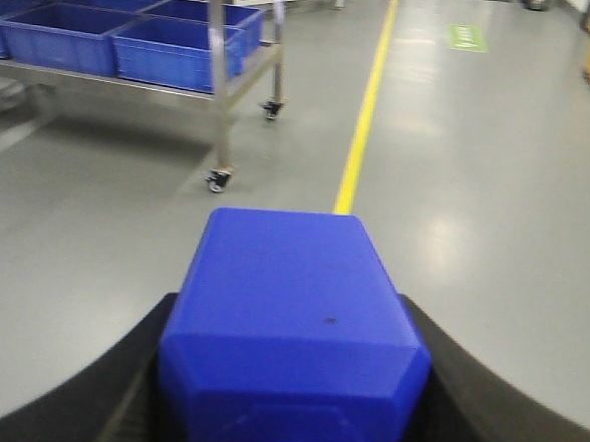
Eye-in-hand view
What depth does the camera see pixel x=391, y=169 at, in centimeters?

218.8 cm.

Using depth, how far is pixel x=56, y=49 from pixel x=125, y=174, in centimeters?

52.6 cm.

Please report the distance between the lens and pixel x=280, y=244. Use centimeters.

11.8 cm.

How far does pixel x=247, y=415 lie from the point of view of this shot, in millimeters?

80 mm.

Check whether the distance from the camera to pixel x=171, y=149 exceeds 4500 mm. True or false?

False.

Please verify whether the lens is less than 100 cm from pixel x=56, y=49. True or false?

False.

